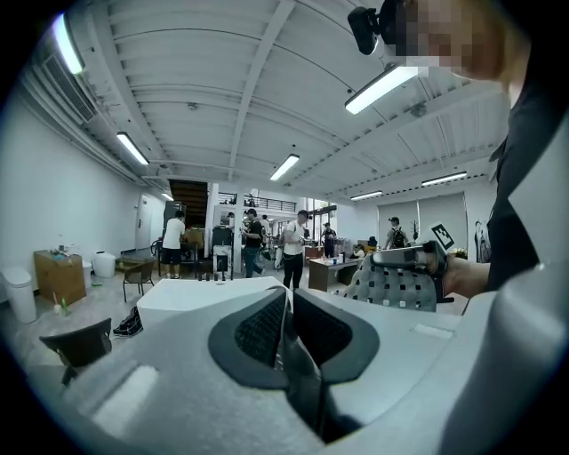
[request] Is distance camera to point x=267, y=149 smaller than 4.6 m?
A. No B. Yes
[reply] B. Yes
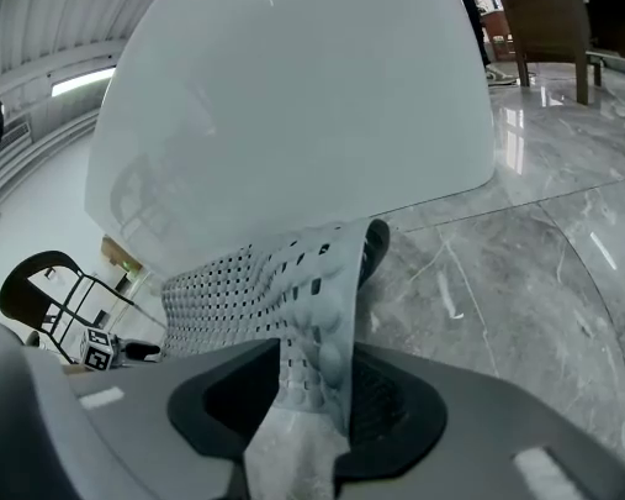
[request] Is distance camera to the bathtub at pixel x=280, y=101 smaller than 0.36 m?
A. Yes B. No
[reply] A. Yes
